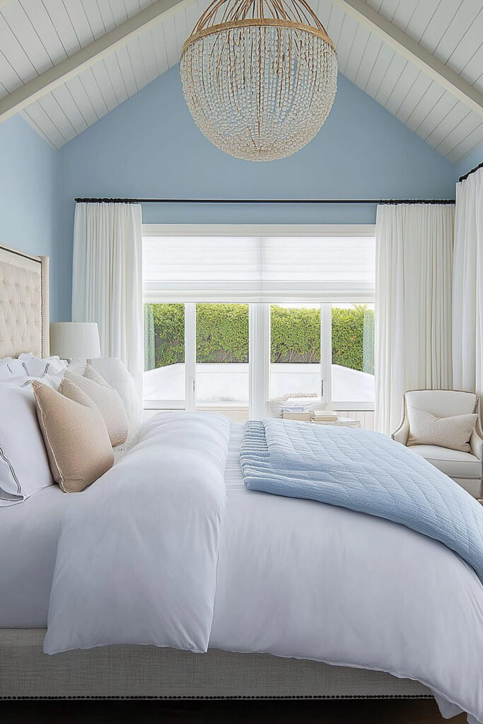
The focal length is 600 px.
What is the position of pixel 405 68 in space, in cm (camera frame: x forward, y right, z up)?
(421, 114, 204)

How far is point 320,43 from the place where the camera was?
2260 mm

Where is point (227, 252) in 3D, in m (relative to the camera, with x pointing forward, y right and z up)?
(4.89, -0.11, 0.89)

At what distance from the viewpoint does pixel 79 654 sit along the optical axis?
170cm

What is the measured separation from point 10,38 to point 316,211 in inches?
99.6

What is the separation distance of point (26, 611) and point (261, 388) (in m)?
3.41

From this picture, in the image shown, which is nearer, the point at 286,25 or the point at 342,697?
the point at 342,697

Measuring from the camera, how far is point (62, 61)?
3.67m

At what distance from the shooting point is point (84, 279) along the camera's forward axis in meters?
4.78

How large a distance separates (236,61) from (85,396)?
1.36 meters

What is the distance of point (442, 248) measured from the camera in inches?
187

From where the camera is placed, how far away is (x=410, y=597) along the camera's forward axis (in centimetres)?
162

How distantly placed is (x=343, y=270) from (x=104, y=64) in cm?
233

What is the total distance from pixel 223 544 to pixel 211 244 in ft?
11.5

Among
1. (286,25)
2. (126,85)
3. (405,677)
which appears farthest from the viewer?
(126,85)

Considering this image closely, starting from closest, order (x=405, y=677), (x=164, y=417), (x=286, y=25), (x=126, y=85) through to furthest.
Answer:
(x=405, y=677) < (x=286, y=25) < (x=164, y=417) < (x=126, y=85)

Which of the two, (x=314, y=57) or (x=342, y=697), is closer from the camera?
(x=342, y=697)

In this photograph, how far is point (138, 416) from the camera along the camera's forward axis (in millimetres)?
3326

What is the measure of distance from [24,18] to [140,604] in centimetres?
301

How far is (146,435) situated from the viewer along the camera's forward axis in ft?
8.87

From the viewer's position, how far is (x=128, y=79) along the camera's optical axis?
454 centimetres

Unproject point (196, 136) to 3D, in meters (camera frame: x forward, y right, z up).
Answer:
(4.82, -0.35, 1.80)

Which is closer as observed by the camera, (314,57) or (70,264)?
(314,57)
